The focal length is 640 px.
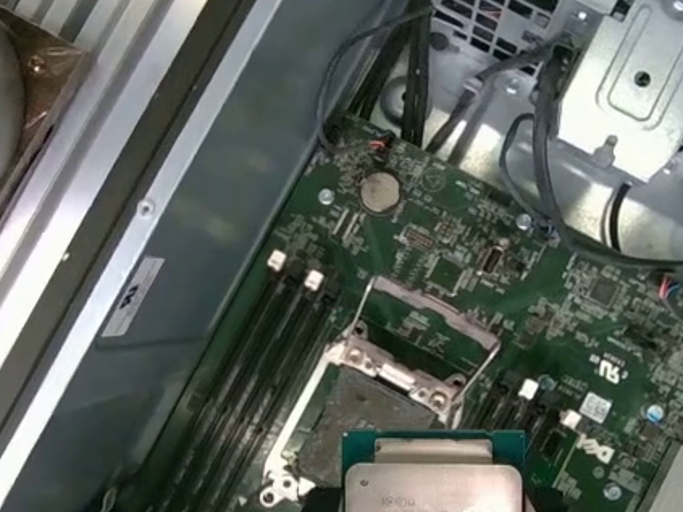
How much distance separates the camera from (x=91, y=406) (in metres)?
0.236

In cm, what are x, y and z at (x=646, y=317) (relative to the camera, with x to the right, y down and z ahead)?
(15.3, 3.1, 30.7)

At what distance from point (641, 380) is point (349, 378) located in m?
0.145

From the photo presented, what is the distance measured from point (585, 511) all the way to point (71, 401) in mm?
238

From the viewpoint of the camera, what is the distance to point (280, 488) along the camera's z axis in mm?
315

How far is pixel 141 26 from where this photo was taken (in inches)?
14.54

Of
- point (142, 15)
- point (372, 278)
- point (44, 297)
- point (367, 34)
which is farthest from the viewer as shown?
point (142, 15)

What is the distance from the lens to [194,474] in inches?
12.70

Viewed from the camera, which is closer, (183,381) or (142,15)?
(183,381)

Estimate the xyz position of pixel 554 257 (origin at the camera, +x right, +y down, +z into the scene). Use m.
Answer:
(0.107, 0.001, 0.315)

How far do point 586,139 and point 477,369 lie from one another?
129 millimetres

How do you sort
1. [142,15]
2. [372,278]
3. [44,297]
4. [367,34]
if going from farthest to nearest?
[142,15] → [372,278] → [367,34] → [44,297]

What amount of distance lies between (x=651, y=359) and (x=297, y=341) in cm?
17.6

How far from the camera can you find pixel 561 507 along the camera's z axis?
13.8 cm

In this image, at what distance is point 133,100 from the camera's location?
36.6 cm

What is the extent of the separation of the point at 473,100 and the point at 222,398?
0.663 ft

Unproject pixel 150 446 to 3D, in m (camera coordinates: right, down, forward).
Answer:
(-0.094, 0.095, 0.326)

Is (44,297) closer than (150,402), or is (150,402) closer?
(44,297)

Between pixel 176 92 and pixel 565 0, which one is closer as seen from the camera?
pixel 176 92

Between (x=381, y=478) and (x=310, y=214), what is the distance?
19.3cm

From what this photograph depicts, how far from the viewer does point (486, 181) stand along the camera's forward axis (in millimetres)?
333

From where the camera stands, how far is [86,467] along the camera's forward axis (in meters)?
0.269

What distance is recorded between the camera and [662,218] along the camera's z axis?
12.71 inches
